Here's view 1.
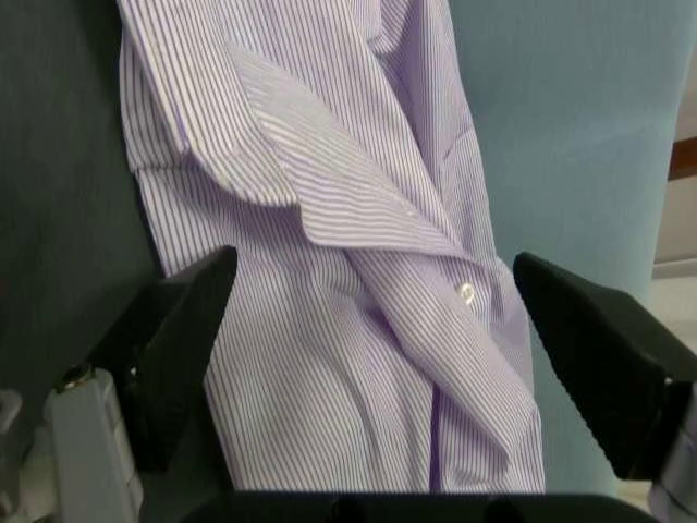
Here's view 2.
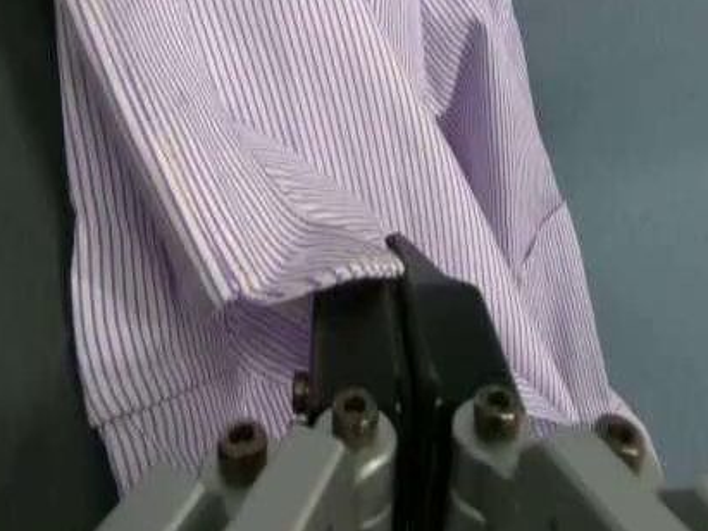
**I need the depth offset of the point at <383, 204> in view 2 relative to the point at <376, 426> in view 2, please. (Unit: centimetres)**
6.2 centimetres more distance.

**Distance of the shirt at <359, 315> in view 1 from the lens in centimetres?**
Maybe 16.4 centimetres.

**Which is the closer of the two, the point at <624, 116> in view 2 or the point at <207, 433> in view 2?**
That would be the point at <207, 433> in view 2.

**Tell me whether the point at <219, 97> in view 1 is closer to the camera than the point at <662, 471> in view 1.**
no

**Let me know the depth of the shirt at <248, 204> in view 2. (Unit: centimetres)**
That's 12.0 centimetres.

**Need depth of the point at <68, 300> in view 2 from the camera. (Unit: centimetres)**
It's 11.5 centimetres away.

